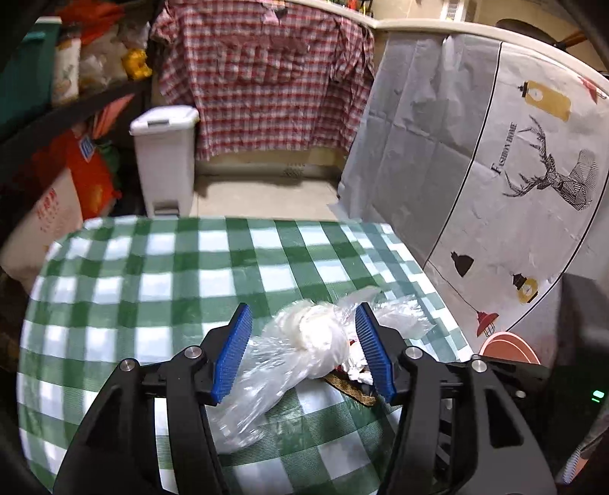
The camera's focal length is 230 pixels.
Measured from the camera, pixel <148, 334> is 14.9 centimeters away.
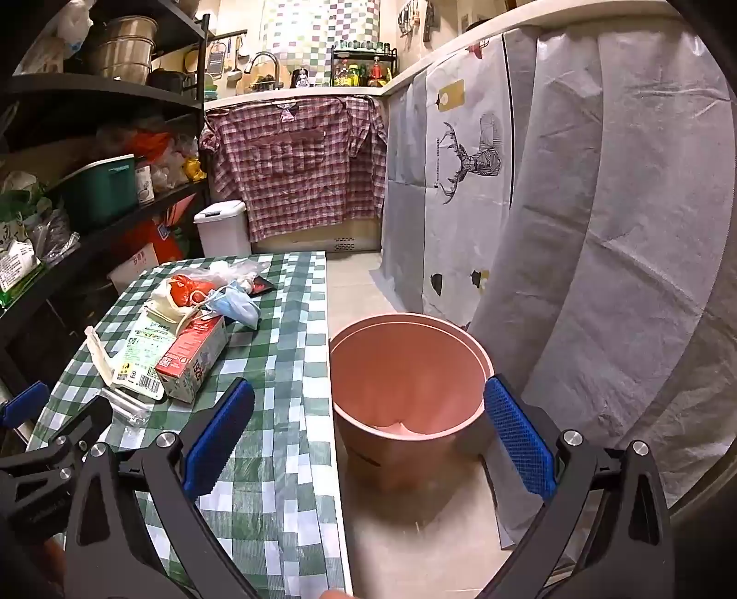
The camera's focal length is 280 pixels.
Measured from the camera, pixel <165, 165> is 80.6 centimeters away.
